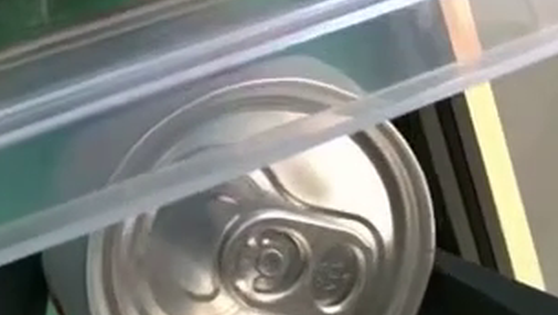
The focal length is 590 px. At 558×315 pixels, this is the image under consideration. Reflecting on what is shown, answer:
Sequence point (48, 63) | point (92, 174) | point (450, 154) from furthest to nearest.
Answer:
1. point (450, 154)
2. point (48, 63)
3. point (92, 174)

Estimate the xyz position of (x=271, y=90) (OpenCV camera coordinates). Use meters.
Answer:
(-0.001, -0.009, 0.084)

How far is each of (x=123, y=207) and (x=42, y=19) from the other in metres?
0.12

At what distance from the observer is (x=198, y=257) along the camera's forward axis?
0.08 metres

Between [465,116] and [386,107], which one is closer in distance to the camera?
[386,107]

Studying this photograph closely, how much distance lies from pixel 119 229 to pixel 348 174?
0.03 metres

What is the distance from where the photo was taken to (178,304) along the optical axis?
0.08 metres

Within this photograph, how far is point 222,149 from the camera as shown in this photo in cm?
8.2

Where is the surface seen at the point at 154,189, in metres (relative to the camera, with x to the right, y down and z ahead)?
(-0.017, 0.004, 0.079)

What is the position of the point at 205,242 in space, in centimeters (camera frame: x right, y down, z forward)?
(-1.0, 1.2, 8.3)

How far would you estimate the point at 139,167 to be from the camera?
80 millimetres

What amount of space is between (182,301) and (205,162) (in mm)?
20

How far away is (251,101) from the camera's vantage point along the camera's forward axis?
8.3cm

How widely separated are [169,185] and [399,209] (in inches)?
1.37

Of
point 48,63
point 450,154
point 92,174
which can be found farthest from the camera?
point 450,154

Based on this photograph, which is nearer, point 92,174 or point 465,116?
point 92,174

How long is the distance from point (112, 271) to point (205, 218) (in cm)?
1.5

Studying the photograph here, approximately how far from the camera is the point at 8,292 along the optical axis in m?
0.08

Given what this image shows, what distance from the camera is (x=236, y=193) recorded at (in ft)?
0.27

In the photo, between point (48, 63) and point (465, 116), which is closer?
point (48, 63)

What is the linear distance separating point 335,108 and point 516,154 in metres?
0.21

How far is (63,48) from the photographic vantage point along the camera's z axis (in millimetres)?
176

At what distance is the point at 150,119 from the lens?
8.1cm
